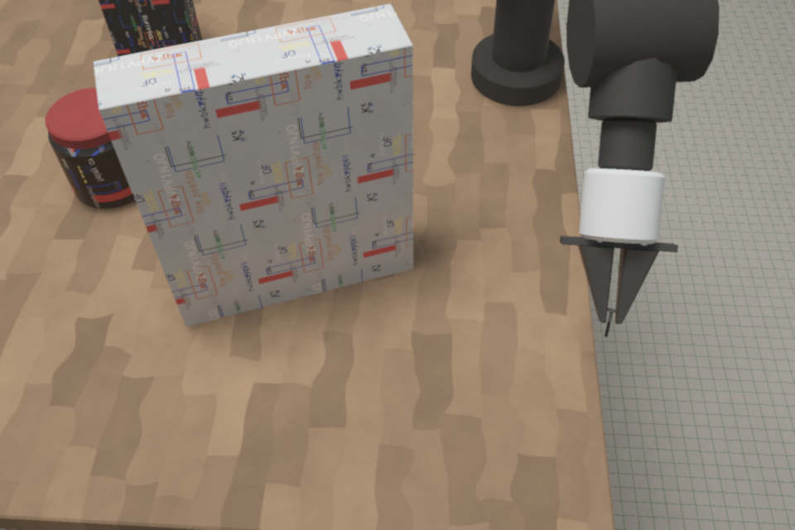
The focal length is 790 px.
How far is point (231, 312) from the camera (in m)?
0.765
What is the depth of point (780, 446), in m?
1.578
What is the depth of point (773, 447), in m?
1.577
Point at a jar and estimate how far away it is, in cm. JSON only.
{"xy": [87, 151], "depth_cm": 79.0}
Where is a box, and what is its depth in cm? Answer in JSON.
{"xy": [270, 158], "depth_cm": 63.1}
